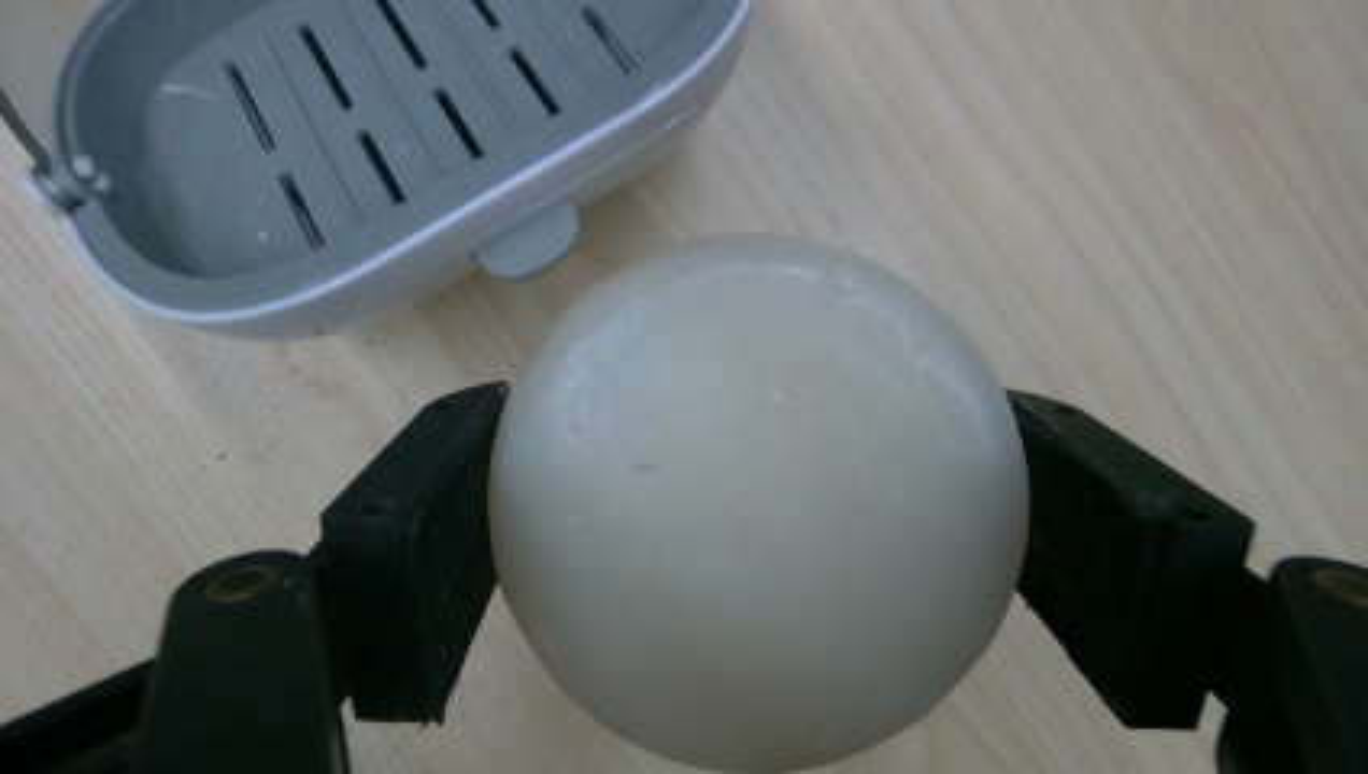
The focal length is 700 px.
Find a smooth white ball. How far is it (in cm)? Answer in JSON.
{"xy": [756, 478], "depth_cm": 7.5}
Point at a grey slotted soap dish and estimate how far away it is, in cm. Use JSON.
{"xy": [321, 149], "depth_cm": 12.9}
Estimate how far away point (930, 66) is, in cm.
18.1
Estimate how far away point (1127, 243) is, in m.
0.188
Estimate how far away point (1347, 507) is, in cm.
19.5
